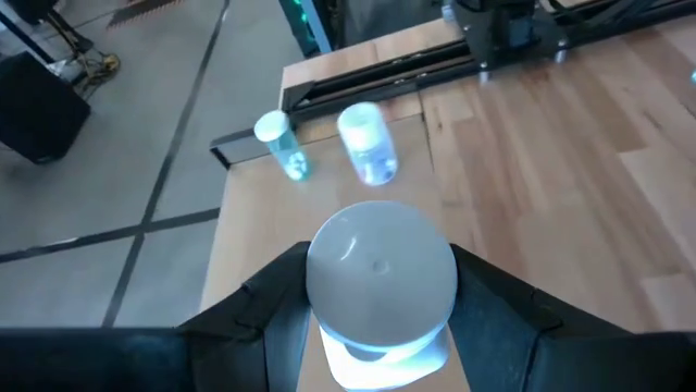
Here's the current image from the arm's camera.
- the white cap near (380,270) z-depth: 3.5 inches
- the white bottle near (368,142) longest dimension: 2.6 inches
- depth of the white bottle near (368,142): 9.9 inches
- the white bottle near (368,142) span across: 1.4 inches
